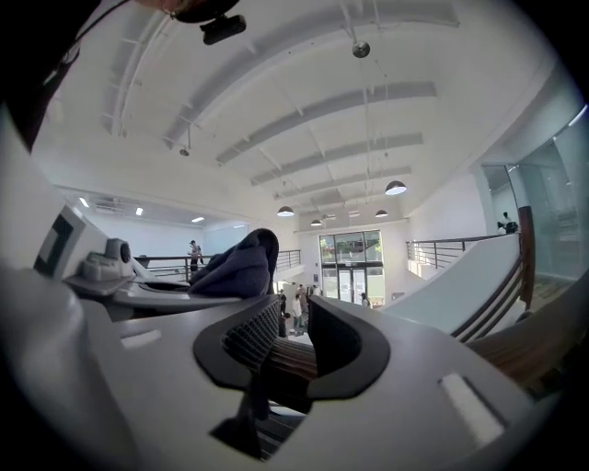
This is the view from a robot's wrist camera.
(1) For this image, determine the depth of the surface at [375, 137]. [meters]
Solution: roughly 2.21 m
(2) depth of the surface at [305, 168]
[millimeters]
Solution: roughly 3085 mm
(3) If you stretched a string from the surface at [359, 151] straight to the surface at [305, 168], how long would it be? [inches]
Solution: roughly 50 in
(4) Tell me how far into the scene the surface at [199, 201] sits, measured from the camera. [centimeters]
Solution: roughly 258 cm
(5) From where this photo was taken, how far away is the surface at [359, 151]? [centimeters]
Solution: roughly 250 cm
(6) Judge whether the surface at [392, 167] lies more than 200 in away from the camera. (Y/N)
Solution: N
